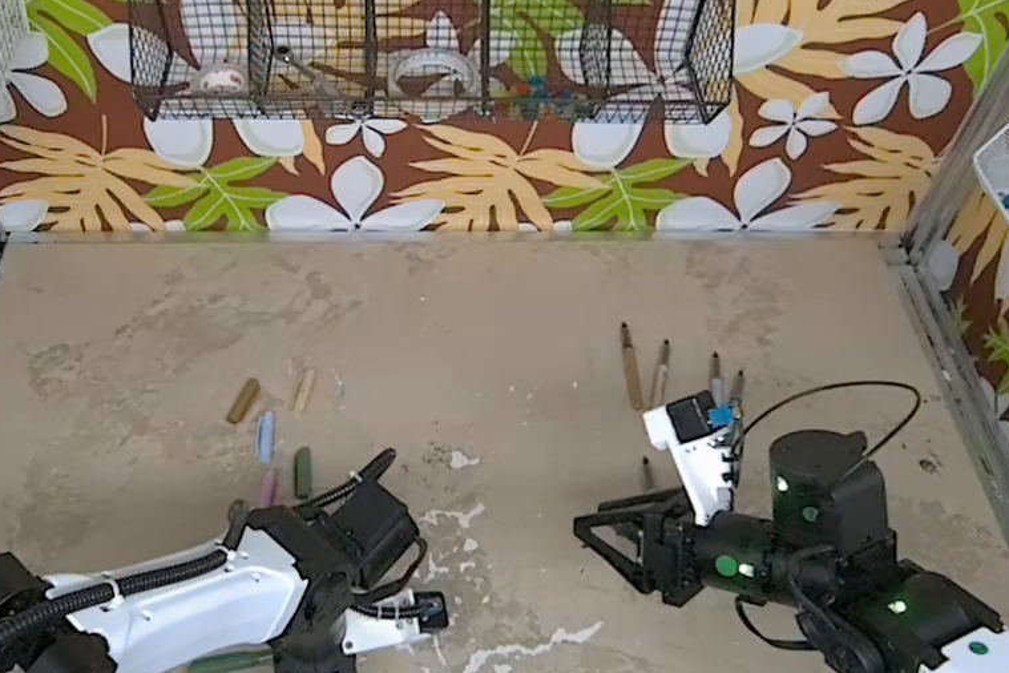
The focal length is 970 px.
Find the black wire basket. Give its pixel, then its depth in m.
(432, 13), 1.008 m
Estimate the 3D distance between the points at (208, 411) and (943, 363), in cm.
85.0
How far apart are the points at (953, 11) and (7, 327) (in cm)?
110.6
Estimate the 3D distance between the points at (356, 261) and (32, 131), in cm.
40.9
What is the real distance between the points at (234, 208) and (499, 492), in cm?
51.1
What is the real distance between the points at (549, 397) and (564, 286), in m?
0.175
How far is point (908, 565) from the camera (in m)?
0.637
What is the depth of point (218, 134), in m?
1.149
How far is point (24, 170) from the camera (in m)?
1.187
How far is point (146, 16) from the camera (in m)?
0.984
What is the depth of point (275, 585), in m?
0.604
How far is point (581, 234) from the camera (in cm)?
126.7
